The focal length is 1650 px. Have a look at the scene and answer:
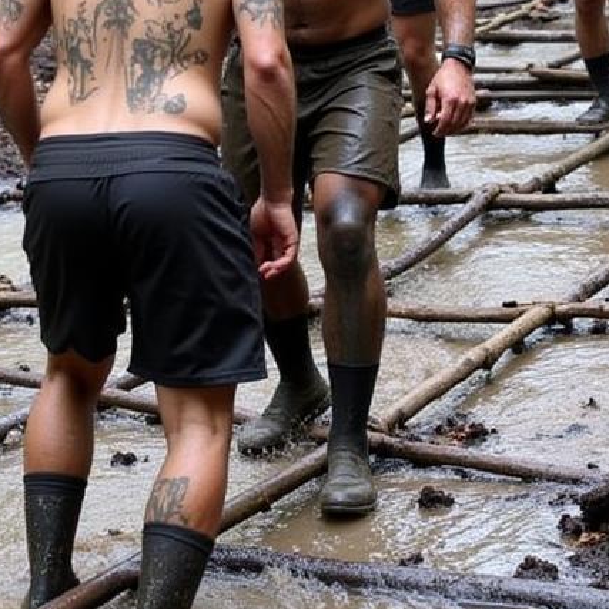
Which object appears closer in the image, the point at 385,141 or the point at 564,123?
the point at 385,141

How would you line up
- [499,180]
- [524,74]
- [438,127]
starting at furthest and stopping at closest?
1. [524,74]
2. [499,180]
3. [438,127]

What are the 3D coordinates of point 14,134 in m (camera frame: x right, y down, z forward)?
(-0.75, -0.44, 4.26)

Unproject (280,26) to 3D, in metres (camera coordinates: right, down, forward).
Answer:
(-0.06, -0.67, 3.94)

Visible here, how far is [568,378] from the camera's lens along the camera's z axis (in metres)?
5.90

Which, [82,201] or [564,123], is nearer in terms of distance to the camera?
[82,201]

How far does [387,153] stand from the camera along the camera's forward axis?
4.96 meters

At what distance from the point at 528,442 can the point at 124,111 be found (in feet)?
6.85

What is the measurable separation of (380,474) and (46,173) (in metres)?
1.80

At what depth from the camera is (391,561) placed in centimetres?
450

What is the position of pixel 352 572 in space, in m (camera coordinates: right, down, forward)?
(0.12, 0.68, 4.31)

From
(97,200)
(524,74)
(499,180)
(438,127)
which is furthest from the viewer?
(524,74)

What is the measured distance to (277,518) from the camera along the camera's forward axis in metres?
4.89

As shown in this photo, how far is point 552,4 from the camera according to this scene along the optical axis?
13.5m

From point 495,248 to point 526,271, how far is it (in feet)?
1.41

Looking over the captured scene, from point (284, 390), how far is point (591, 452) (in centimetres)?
103

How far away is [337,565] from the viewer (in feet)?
14.2

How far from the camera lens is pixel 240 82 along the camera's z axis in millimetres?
5257

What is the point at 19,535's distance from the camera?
16.0 feet

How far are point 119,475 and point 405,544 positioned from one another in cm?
112

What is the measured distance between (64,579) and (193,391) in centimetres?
61

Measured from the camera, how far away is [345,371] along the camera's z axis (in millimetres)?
4927
